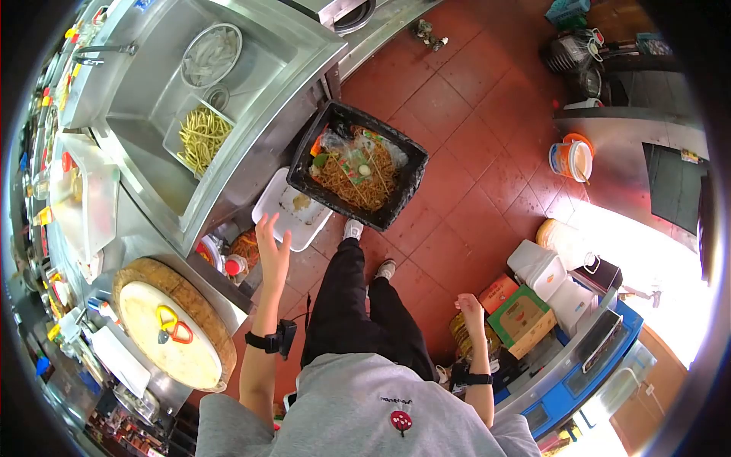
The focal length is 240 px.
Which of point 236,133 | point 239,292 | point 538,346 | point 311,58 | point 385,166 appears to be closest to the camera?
point 311,58

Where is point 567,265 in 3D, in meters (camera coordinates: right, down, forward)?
(1.450, 0.251, 1.132)

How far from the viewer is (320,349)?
44.0cm

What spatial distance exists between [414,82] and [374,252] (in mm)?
1018

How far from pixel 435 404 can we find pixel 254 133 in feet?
1.687

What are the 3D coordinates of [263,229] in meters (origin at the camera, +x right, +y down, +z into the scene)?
(-0.188, 0.000, 0.432)

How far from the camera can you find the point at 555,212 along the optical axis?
4.689 feet

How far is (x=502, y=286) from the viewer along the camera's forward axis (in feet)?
4.538

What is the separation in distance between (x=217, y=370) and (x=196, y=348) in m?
0.086

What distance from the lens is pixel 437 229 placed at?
134.8 cm

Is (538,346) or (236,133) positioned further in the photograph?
(538,346)

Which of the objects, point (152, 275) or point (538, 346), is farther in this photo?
point (538, 346)

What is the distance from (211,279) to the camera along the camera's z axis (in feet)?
1.660

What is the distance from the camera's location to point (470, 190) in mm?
1277

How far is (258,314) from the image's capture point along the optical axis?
36.7 cm

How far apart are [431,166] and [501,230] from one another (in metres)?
0.684

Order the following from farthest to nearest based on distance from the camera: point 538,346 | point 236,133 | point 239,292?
point 538,346 → point 239,292 → point 236,133

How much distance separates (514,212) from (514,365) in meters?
1.466

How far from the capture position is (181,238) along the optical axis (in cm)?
45.8

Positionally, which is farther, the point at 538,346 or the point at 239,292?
the point at 538,346

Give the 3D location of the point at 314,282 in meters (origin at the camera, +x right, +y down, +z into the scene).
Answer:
(-0.270, 0.316, 1.360)

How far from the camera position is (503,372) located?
5.835 ft

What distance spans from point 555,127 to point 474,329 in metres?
1.770
